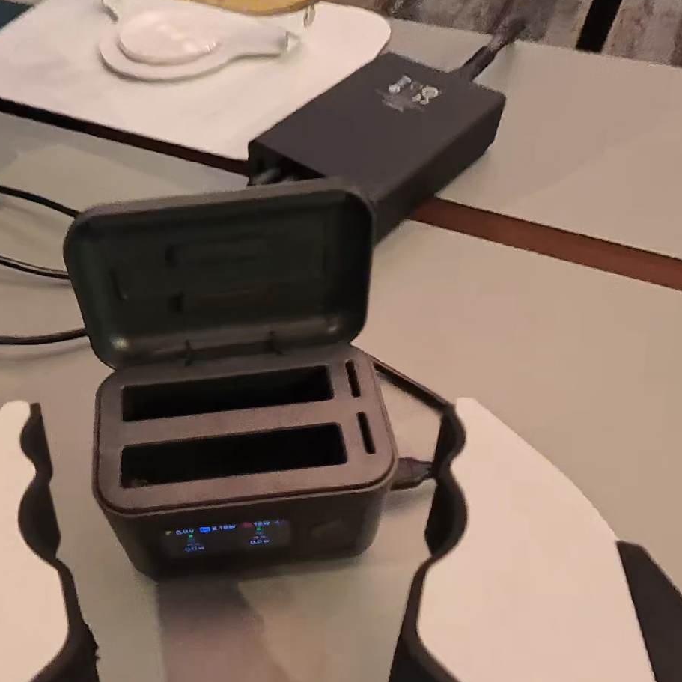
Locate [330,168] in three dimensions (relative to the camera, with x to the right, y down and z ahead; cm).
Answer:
(-0.7, -6.8, 26.7)

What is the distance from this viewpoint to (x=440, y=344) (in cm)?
24.2

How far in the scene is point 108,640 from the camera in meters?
0.15

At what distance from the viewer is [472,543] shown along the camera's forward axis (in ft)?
0.28

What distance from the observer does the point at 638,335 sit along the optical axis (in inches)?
9.95

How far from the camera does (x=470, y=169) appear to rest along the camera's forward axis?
31.9 cm

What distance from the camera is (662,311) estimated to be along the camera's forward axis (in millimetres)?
262

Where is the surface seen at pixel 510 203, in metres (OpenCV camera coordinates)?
(0.072, -0.058, 0.303)

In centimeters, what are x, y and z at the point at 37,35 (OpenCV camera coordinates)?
(-19.2, -18.7, 38.5)

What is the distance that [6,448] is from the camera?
9.6 cm

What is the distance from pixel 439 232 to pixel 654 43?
6.453 feet

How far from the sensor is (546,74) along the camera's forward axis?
1.244 feet

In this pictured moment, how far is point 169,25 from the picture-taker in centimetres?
38.1
